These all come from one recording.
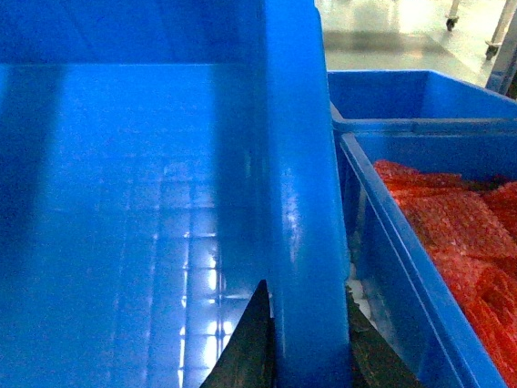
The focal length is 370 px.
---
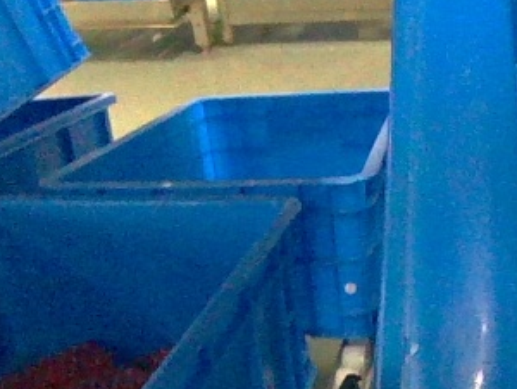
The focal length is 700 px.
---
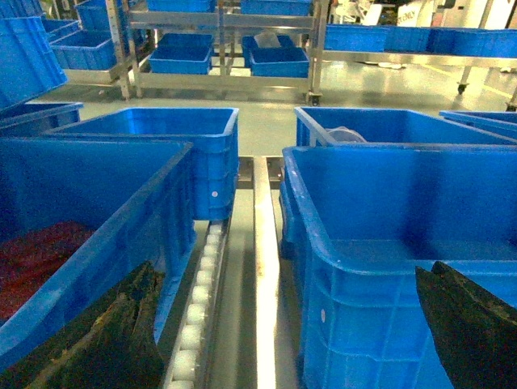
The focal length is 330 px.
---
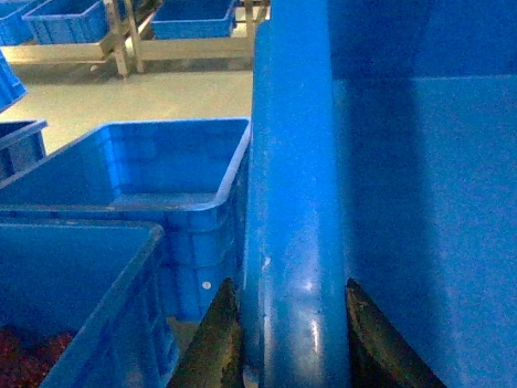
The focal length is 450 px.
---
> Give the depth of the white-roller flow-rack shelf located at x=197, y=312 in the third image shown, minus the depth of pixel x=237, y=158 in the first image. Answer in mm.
123 millimeters.
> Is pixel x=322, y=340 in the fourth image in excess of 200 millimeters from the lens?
No.
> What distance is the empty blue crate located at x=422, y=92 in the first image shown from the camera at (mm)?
Approx. 926 millimeters.
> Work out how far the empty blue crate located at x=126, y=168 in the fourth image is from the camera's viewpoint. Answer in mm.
Approx. 919 millimeters.
